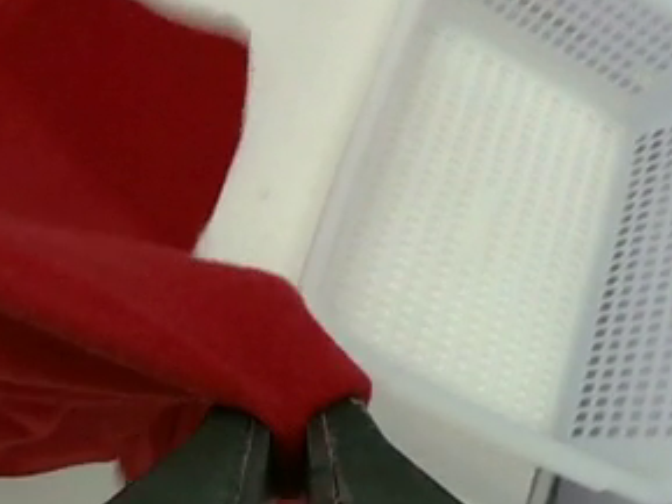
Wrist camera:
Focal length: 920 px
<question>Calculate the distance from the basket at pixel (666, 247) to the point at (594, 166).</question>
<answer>96mm</answer>
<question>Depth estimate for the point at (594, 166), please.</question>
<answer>705mm</answer>
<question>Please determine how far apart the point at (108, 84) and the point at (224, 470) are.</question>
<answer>525mm</answer>
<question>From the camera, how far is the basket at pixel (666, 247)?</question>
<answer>638mm</answer>
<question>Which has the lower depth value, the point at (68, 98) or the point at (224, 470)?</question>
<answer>The point at (224, 470)</answer>
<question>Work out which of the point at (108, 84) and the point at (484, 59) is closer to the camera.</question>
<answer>The point at (108, 84)</answer>
